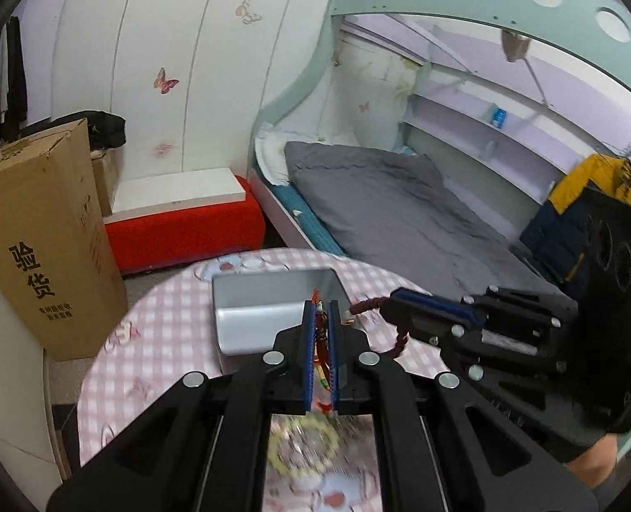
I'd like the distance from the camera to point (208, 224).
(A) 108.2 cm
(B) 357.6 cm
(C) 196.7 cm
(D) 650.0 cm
(A) 108.2 cm
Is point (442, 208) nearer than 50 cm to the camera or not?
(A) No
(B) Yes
(A) No
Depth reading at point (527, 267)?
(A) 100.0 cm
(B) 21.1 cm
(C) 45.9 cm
(A) 100.0 cm
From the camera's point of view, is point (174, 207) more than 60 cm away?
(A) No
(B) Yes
(B) Yes
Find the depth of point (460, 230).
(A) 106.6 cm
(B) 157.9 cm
(A) 106.6 cm
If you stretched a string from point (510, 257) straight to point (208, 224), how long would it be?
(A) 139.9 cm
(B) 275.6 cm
(A) 139.9 cm
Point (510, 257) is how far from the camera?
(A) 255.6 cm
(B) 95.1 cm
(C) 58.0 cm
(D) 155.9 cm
(B) 95.1 cm
